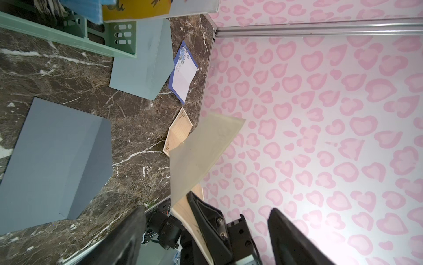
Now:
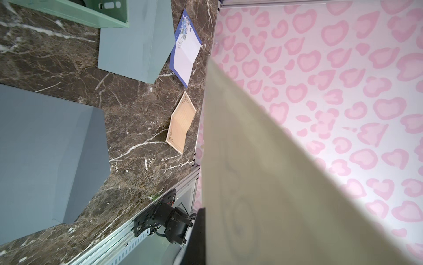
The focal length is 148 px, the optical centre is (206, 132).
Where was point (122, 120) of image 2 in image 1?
[125, 130]
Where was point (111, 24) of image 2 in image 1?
[123, 55]
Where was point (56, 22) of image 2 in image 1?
[82, 53]
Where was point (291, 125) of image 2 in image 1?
[279, 140]
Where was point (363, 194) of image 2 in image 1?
[349, 206]
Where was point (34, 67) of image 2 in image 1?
[62, 85]
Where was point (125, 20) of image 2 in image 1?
[133, 53]
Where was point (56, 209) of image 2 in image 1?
[63, 204]
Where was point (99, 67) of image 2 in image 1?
[110, 86]
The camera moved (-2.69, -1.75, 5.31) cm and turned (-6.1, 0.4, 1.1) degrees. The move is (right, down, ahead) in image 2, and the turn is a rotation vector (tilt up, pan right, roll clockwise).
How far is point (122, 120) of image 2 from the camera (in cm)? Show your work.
Match in image 1: (125, 130)
Lens distortion: small
With the camera's turn undone = (125, 130) rotated by (6.1, -0.4, -1.1) degrees = (123, 116)
Parallax in y = 116 − 120 = -4 px, too small to triangulate
Estimated depth ≈ 34.0 cm
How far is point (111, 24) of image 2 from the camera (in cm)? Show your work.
Match in image 1: (123, 55)
Lens distortion: small, but non-square pixels can throw off triangulation
Estimated depth ≈ 20.9 cm
